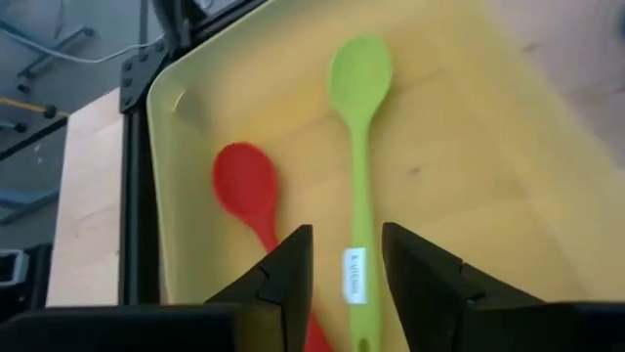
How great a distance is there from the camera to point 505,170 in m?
0.166

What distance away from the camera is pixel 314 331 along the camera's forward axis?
0.580ft

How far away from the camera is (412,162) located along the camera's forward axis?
0.613 feet

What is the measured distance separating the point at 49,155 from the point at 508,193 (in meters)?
2.300

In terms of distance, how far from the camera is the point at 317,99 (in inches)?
8.81

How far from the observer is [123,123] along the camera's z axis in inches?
11.09

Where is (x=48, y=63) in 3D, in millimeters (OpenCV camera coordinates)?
(-1941, -849, 2279)

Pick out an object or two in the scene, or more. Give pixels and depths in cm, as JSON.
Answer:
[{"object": "yellow tray", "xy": [469, 147], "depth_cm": 17.6}]

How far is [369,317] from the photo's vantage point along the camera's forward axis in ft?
0.519

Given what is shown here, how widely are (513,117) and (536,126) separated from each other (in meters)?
0.012

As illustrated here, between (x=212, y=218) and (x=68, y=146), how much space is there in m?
0.258

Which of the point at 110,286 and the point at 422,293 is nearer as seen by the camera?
the point at 422,293

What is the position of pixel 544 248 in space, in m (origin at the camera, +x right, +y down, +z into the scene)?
(0.110, 0.033, 0.150)

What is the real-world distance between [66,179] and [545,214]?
41.5 cm

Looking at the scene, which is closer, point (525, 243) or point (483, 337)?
point (483, 337)

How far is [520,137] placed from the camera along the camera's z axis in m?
0.166

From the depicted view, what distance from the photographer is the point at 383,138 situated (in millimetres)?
198

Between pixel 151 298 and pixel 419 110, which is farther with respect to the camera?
pixel 151 298
